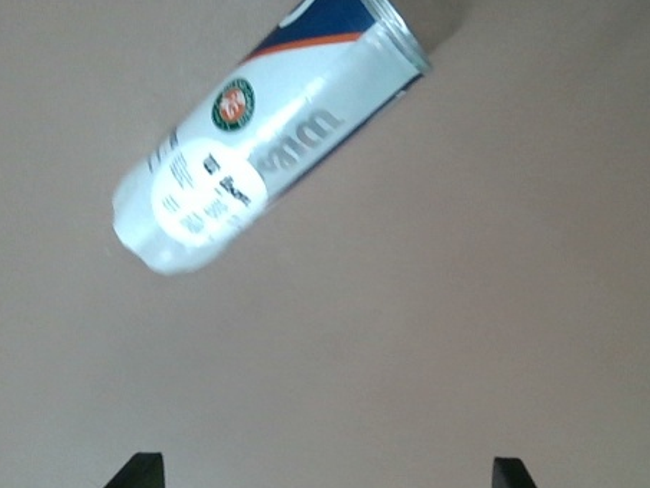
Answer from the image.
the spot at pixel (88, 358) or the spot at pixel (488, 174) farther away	The spot at pixel (88, 358)
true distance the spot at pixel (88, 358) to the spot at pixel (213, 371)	4.3 in
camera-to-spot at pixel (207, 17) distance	13.9 in
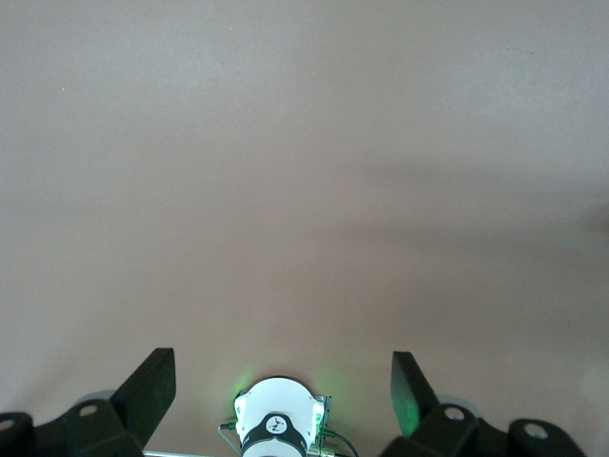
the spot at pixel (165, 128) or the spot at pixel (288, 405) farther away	The spot at pixel (288, 405)
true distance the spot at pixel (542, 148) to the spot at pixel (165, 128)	24.7 in
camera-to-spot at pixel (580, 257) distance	26.4 in
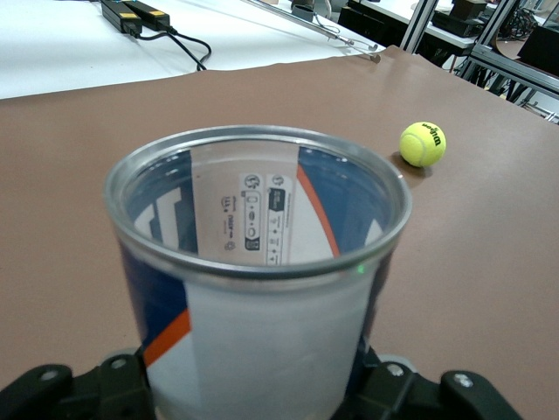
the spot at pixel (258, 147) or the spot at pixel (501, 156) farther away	The spot at pixel (501, 156)
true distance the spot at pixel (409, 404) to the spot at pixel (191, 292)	2.8 in
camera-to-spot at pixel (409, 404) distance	3.9 in
